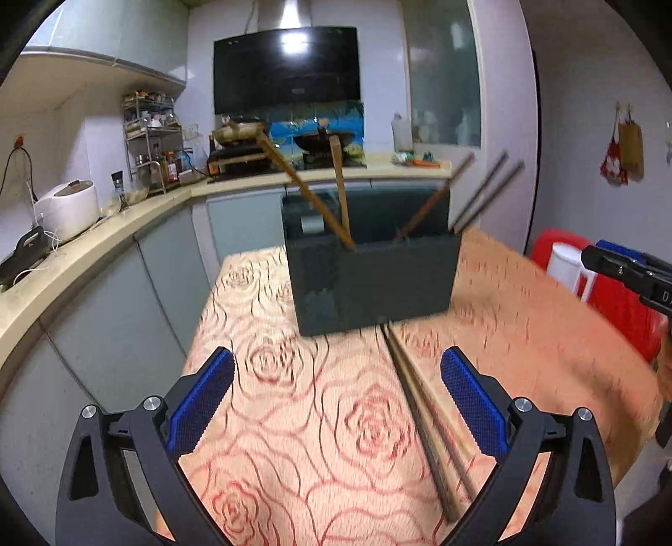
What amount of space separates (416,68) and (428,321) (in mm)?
1550

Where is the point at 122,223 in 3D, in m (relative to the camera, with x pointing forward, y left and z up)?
(0.568, 0.637, 0.166)

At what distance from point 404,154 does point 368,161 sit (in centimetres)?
24.6

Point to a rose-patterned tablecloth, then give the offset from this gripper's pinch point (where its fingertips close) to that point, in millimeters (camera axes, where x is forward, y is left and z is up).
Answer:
(318,429), offset (75, 14, -101)

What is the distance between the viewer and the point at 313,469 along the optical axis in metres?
0.170

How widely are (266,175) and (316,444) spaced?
41.11 inches

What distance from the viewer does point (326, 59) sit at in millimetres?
1066

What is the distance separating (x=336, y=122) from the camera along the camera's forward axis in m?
1.371

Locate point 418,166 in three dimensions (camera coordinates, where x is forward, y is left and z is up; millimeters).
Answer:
(1112, -400, 540)

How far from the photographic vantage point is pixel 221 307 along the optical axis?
378mm

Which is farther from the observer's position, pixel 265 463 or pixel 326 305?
pixel 326 305

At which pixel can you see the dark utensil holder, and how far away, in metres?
[374, 277], 0.286 metres

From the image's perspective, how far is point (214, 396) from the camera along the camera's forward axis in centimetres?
8.6

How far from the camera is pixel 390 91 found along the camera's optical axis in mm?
1287

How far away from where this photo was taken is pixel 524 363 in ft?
0.788

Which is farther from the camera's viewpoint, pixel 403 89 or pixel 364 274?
pixel 403 89

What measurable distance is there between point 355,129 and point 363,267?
1450 mm

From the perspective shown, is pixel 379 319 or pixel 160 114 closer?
pixel 379 319

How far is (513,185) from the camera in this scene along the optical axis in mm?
824
